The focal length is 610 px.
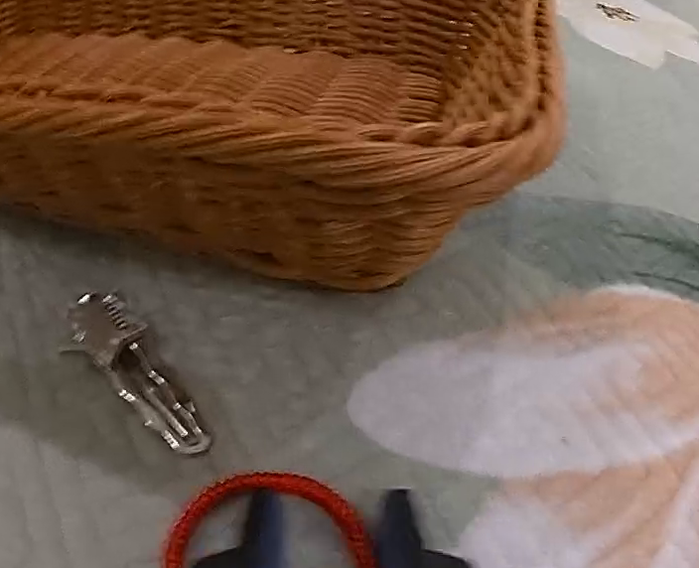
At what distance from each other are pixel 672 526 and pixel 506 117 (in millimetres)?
104

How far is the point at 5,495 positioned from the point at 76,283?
0.069 m

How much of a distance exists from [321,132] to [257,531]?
7.3cm

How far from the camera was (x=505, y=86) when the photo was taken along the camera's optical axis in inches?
6.08

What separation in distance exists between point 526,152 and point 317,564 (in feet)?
0.306

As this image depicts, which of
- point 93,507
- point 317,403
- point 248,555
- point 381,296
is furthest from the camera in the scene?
point 381,296

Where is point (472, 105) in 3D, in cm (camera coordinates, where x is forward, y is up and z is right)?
(18.0, 5.5, 3.8)

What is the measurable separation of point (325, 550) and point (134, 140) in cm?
9.3

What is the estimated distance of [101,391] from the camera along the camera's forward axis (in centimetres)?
14.2

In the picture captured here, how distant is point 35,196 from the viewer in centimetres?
16.2

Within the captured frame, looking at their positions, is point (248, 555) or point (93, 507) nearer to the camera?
point (248, 555)

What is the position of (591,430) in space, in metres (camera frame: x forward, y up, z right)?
(0.144, -0.036, 0.062)

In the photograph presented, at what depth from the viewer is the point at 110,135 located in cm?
11.6

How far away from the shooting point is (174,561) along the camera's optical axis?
0.371 feet

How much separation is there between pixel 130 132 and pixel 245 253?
5.2 centimetres

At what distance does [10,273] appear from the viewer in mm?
168

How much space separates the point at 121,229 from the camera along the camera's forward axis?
168 millimetres

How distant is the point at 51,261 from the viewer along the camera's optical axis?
0.566 feet

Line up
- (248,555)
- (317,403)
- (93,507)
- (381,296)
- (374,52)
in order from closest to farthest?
1. (248,555)
2. (93,507)
3. (317,403)
4. (381,296)
5. (374,52)

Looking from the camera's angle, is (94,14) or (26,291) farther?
(94,14)

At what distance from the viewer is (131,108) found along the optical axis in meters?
0.115

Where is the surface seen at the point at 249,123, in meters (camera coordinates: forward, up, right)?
(0.111, 0.030, -0.018)
